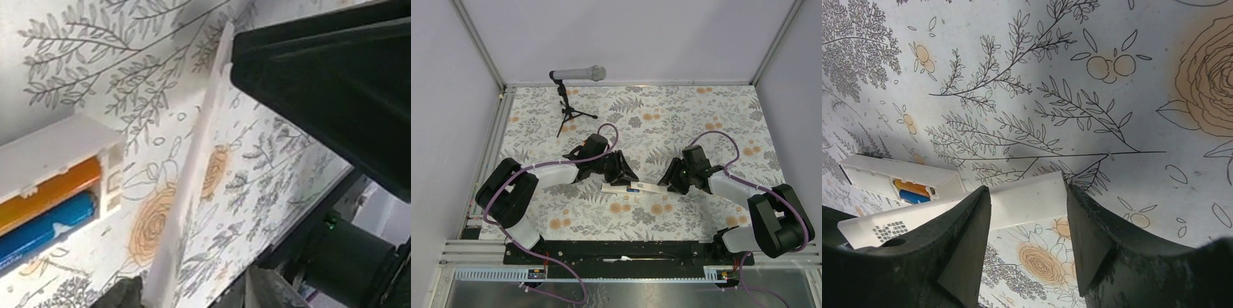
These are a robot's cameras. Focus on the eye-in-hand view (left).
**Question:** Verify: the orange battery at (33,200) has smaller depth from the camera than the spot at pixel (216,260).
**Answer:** yes

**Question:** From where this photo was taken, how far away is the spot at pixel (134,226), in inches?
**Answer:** That's 10.1in.

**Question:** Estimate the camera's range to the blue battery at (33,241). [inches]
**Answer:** The camera is 6.6in from the blue battery at (33,241).

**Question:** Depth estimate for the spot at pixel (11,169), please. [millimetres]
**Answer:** I'd estimate 162mm.

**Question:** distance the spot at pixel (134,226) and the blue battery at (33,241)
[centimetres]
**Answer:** Roughly 9.1cm in a straight line.

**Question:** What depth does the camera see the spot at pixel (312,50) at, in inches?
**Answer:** Somewhere near 8.2in.

